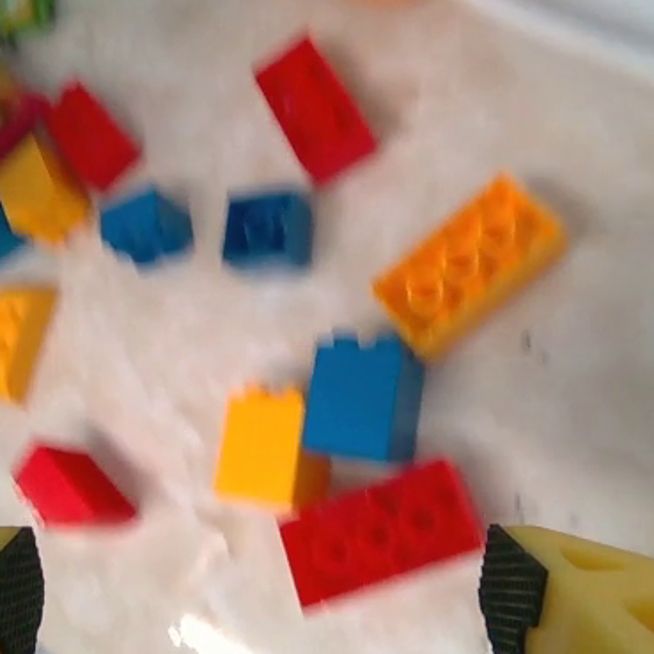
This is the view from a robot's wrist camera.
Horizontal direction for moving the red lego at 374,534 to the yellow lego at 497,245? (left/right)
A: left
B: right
B
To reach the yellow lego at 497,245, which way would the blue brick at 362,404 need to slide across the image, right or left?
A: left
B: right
B
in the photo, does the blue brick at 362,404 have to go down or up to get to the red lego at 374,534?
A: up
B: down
B
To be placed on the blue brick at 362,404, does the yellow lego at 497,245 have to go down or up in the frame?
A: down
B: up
A
